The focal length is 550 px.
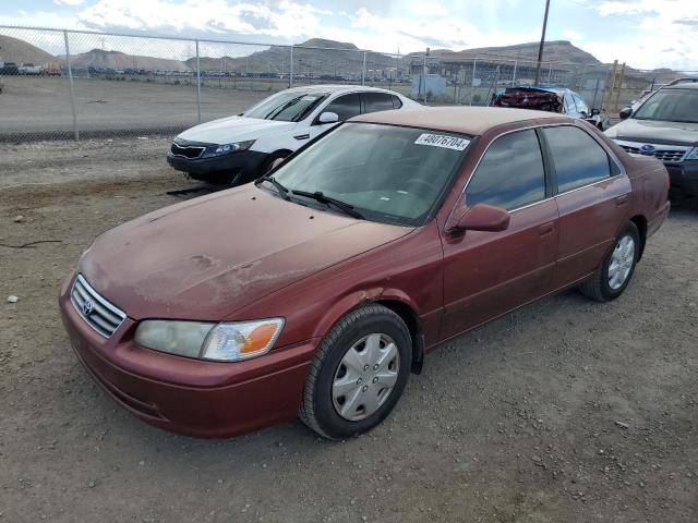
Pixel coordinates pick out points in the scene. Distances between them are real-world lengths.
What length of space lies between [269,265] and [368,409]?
91cm

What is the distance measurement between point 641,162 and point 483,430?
301 cm

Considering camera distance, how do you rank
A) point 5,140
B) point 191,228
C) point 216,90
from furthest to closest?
1. point 216,90
2. point 5,140
3. point 191,228

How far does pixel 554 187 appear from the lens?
3.74m

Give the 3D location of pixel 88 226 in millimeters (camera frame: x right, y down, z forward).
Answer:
(-2883, -393, 6090)

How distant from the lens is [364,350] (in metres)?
2.73

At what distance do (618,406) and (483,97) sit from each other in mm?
21278

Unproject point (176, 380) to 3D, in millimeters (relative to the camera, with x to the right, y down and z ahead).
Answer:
(-721, 498, 2291)

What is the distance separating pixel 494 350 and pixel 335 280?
173 cm

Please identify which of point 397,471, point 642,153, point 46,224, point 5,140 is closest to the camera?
point 397,471

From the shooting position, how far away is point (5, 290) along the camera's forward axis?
4.36 metres

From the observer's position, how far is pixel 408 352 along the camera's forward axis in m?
2.96

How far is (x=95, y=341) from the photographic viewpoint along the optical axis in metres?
2.55

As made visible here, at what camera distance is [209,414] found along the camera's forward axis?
234 centimetres

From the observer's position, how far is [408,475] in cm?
263

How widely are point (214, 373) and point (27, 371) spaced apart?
1.73m

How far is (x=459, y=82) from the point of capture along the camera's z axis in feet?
70.2

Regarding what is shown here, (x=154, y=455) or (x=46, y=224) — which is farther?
(x=46, y=224)

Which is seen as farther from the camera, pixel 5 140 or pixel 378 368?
pixel 5 140

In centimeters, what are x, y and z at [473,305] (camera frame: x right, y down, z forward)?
(75, 26, 329)

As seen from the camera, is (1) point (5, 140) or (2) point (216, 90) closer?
(1) point (5, 140)

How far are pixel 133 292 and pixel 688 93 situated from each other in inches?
358

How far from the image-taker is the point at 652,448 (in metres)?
2.88
